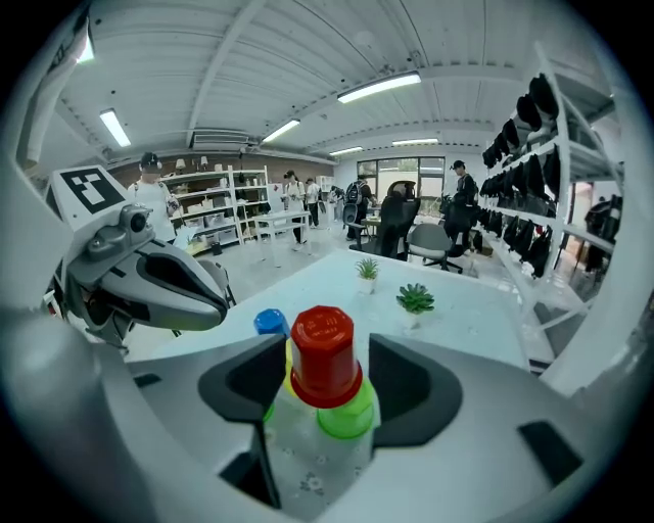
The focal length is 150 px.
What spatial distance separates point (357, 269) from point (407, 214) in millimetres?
1026

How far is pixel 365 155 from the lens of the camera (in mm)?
4778

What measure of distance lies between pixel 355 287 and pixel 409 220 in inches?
46.41

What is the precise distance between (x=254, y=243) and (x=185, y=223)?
1.732 m

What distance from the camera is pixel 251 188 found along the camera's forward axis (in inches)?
144.87

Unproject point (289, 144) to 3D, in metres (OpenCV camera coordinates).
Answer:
(-1.173, -3.675, 4.201)

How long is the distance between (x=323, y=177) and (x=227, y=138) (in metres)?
3.343

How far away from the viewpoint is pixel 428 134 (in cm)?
276.4

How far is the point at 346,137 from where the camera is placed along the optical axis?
374.4 cm

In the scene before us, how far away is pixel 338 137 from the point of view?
3.886 meters

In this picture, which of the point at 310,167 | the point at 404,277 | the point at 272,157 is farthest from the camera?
the point at 310,167

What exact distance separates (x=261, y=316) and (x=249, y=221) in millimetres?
4247

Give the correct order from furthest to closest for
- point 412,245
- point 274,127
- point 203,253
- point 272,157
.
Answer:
point 272,157, point 203,253, point 274,127, point 412,245

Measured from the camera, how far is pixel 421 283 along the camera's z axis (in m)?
0.416

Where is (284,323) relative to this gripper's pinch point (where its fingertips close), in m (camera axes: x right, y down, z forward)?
(-0.058, 0.046, 0.117)

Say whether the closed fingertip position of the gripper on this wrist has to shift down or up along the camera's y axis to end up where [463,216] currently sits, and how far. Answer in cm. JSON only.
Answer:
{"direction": "up", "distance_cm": 56.9}

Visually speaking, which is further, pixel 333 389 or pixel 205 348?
pixel 205 348

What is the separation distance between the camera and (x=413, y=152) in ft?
13.416

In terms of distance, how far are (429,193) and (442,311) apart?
229.41 inches

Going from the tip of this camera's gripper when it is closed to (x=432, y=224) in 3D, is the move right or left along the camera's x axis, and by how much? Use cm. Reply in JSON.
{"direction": "right", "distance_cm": 103.1}

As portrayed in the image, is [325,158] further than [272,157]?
Yes

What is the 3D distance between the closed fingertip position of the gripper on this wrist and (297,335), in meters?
0.014

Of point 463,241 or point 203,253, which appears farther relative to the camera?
point 203,253

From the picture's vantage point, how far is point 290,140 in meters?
3.872

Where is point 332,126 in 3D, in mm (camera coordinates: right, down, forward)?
(157, -3342, 3158)

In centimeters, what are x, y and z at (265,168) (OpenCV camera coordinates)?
(-167.2, -249.4, 369.6)

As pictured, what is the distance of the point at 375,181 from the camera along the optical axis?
5019 mm
